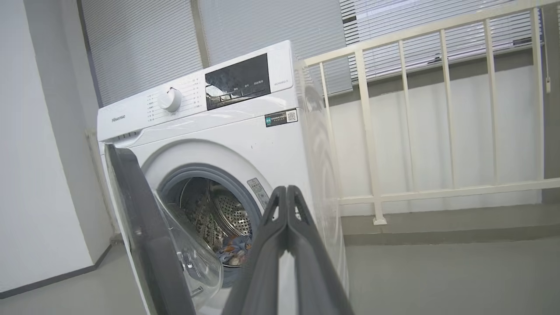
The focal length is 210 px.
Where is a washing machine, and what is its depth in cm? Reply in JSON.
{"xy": [216, 137], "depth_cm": 45.5}
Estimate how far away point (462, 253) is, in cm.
93.6
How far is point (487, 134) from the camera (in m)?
1.014
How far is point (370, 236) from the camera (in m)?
1.101
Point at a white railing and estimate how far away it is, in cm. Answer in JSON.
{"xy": [356, 199], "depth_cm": 116.3}
